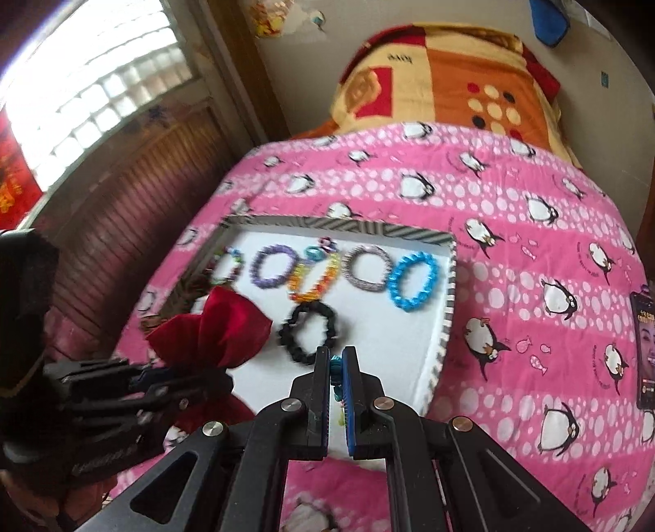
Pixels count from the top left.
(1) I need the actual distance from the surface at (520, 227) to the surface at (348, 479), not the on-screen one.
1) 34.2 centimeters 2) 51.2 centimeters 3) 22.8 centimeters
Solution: 1
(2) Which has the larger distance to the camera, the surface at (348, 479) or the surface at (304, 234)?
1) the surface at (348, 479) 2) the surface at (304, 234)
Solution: 2
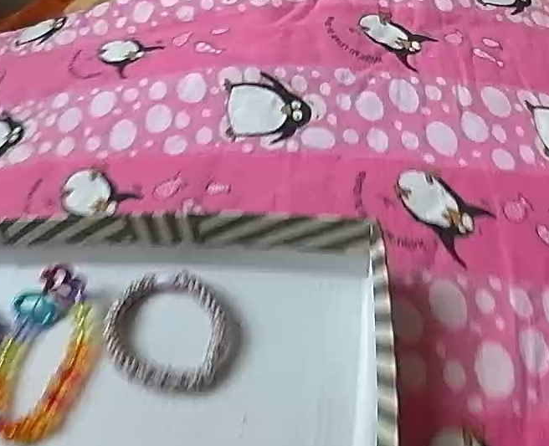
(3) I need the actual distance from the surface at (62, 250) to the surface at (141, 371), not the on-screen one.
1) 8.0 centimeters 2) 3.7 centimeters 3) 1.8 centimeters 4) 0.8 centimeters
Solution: 1
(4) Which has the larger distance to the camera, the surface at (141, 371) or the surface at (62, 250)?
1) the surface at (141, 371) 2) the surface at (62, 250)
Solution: 2
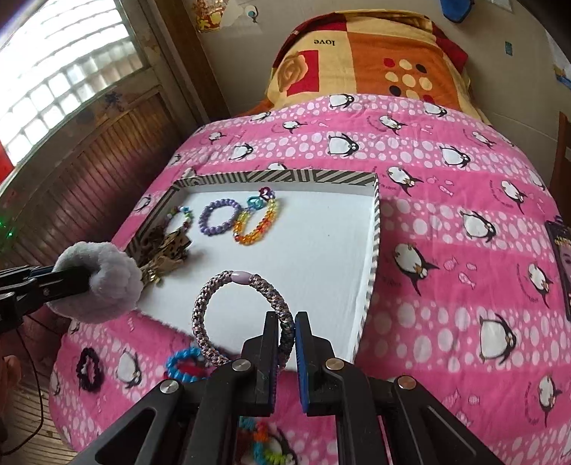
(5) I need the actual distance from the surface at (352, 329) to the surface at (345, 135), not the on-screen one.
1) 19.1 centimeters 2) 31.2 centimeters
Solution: 2
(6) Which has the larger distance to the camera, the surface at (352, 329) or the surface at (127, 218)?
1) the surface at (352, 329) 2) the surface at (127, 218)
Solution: 2
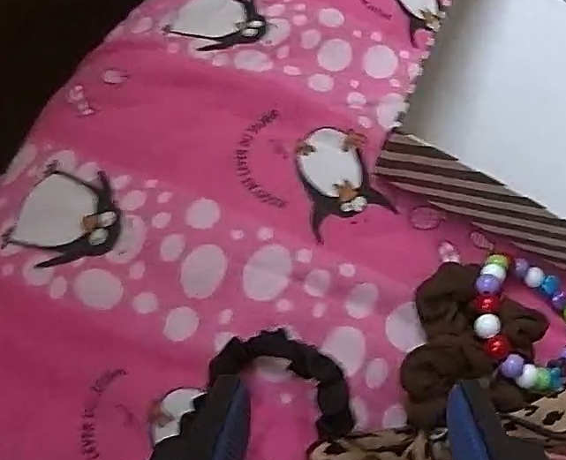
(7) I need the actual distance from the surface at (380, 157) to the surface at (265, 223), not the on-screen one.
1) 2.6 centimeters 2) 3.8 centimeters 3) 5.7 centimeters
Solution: 3
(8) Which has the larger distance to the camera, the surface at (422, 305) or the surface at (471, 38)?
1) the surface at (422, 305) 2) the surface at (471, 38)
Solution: 2
